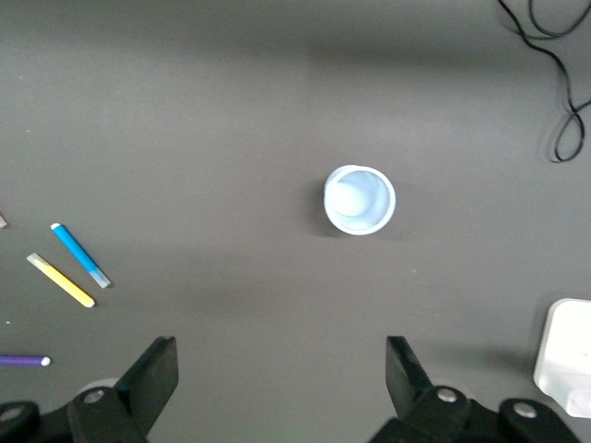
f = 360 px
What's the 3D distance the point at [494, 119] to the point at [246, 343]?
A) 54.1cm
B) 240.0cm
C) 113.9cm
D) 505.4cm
A)
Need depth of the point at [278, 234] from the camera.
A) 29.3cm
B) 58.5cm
B)
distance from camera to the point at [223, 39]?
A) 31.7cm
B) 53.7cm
B)
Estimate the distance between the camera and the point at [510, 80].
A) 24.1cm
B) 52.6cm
B)
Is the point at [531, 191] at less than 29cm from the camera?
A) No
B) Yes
A)
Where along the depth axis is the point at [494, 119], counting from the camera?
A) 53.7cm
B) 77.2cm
A)
